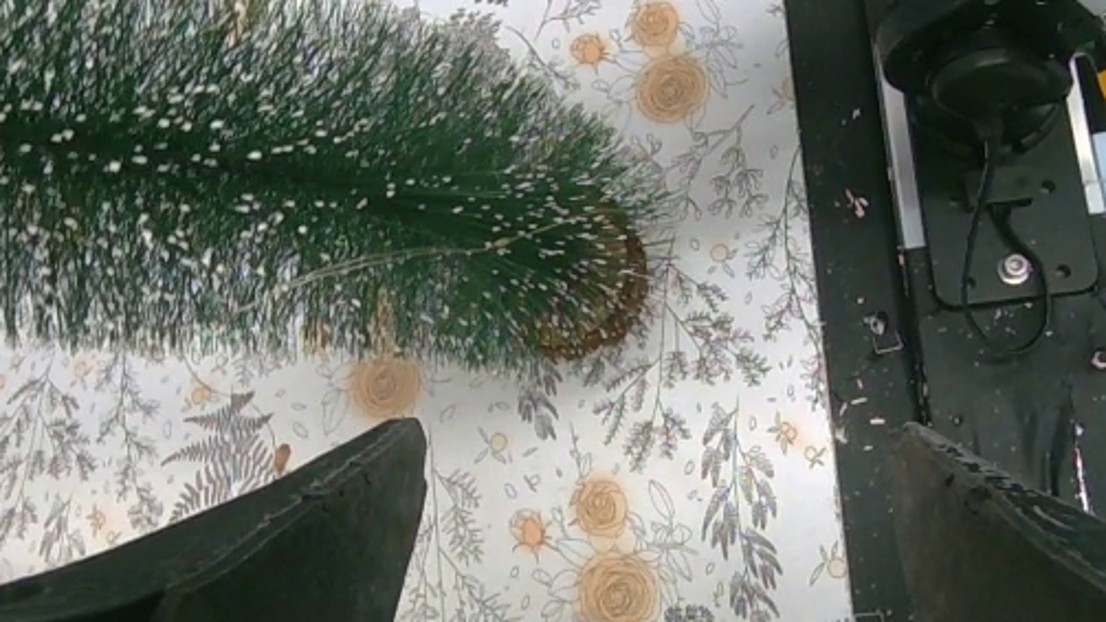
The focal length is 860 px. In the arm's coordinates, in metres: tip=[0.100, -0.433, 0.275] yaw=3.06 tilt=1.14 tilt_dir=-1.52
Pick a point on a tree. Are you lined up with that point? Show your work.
Tree: pixel (212, 154)
Spot straight below the gripper: (807, 514)
Gap right in the picture ≈ -0.109 m
Gap up in the picture ≈ 0.069 m
Picture right, in the arm's axes = (cos(yaw), sin(yaw)) = (cos(3.06), sin(3.06)) = (-0.997, 0.082)
Picture up, in the arm's axes = (-sin(yaw), cos(yaw)) = (-0.082, -0.997)
Move = gap right × picture right + gap up × picture up = -0.109 × (-0.997, 0.082) + 0.069 × (-0.082, -0.997) = (0.103, -0.078) m
Target = tip + move = (0.100, -0.433) + (0.103, -0.078) = (0.203, -0.511) m
Distance to move = √(0.103² + (-0.078)²) = 0.129 m
Lined up (within 0.02 m)? 0.129 ≥ 0.02, so no
